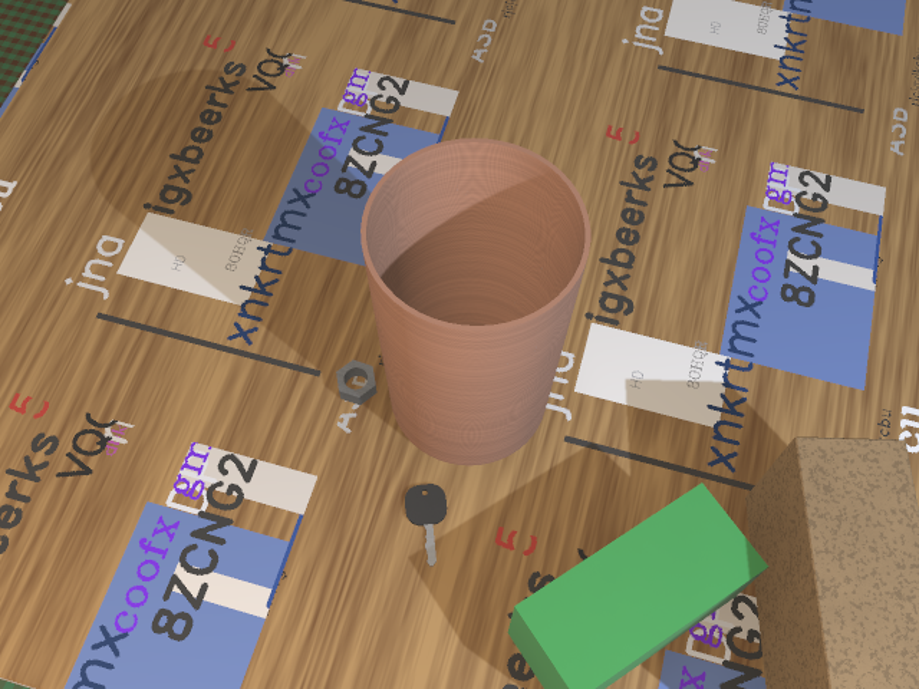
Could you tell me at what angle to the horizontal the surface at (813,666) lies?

90 degrees

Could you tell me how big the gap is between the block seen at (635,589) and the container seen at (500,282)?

10cm

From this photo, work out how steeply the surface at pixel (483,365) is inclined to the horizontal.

89 degrees

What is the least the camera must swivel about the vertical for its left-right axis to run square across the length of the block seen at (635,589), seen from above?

56 degrees

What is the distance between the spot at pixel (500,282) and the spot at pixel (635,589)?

22cm

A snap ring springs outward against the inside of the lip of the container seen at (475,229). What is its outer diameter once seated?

11cm

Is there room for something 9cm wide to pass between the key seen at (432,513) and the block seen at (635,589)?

no

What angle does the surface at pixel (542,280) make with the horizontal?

89 degrees

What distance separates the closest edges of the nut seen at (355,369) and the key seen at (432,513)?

7cm

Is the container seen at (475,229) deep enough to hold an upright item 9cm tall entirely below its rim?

yes

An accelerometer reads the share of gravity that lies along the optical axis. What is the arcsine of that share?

63 degrees

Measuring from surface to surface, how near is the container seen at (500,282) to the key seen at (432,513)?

2cm

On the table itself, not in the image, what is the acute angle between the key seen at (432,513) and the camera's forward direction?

7 degrees

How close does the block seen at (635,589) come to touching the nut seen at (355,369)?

18cm

